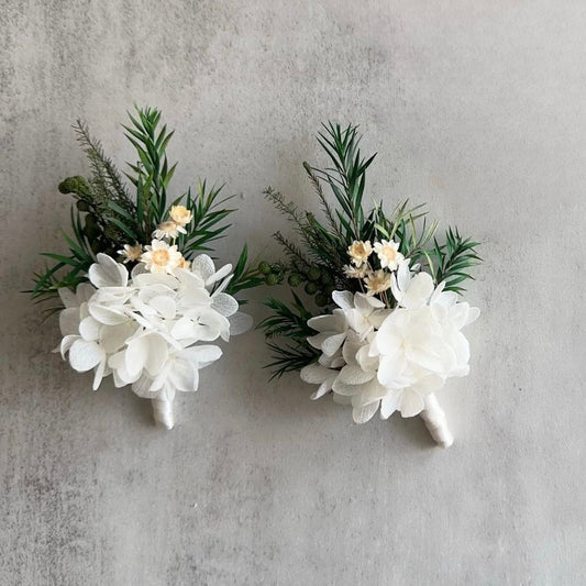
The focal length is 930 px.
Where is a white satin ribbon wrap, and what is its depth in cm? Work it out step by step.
Pixel: (437, 422)
Endpoints: (427, 397), (446, 446)
Apparent span = √((446 − 427)² + (446 − 397)²) = 53 px
True span ≈ 2.2 cm
Depth = focal length × true span ÷ apparent span = 930 × 2.2 ÷ 53 = 38.6 cm
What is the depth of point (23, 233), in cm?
41.3
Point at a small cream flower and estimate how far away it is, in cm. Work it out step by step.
Pixel: (161, 257)
Endpoints: (141, 256), (183, 257)
Apparent span = √((183 − 141)² + (257 − 256)²) = 42 px
True span ≈ 1.6 cm
Depth = focal length × true span ÷ apparent span = 930 × 1.6 ÷ 42 = 35.4 cm
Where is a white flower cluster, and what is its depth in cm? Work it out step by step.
Pixel: (150, 324)
Endpoints: (62, 333), (246, 316)
Apparent span = √((246 − 62)² + (333 − 316)²) = 185 px
True span ≈ 7.4 cm
Depth = focal length × true span ÷ apparent span = 930 × 7.4 ÷ 185 = 37.2 cm
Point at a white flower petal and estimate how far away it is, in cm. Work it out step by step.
Pixel: (108, 273)
Endpoints: (89, 267), (128, 278)
Apparent span = √((128 − 89)² + (278 − 267)²) = 41 px
True span ≈ 1.6 cm
Depth = focal length × true span ÷ apparent span = 930 × 1.6 ÷ 41 = 36.3 cm
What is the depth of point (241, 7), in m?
0.409
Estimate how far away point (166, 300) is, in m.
0.362
